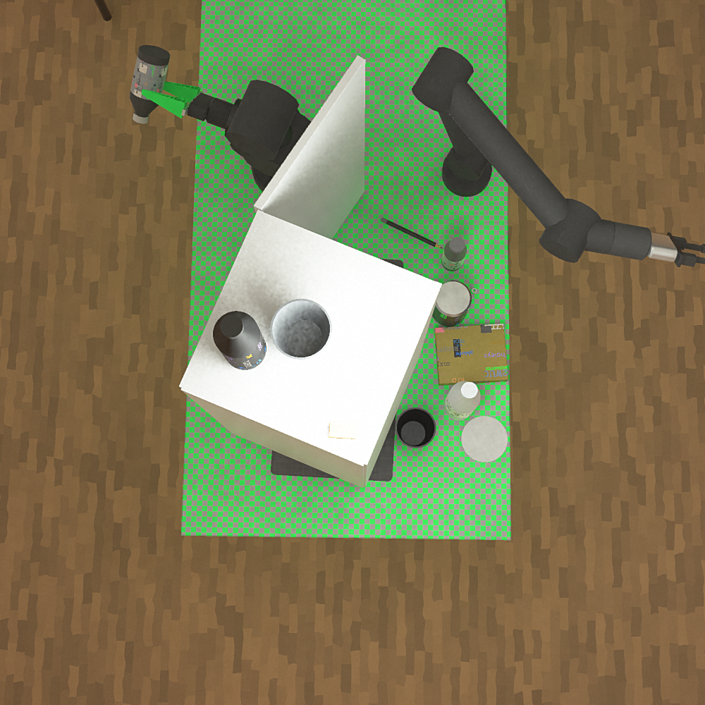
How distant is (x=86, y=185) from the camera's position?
3239 mm

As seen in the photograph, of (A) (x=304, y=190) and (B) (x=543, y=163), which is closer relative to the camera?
(A) (x=304, y=190)

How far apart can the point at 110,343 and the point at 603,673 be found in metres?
1.620

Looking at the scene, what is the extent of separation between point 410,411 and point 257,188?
0.581 metres

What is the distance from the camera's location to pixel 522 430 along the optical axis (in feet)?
10.207

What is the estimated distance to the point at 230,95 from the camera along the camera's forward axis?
239.0 cm

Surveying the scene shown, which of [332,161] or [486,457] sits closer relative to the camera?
[332,161]

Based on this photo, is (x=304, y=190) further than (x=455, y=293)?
No

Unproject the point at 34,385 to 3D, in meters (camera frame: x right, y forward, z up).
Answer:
(-0.887, 3.143, -0.092)

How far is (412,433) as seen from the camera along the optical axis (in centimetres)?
226.3

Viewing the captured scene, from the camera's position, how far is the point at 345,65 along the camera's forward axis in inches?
94.46

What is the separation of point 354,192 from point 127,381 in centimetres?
115.8

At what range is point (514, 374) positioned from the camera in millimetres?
3138

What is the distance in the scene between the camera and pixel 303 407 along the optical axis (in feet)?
5.316

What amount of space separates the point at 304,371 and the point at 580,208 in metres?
0.638

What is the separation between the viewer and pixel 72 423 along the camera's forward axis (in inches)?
123.00

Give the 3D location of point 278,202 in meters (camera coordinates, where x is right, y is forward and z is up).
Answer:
(-0.115, 1.737, 0.231)
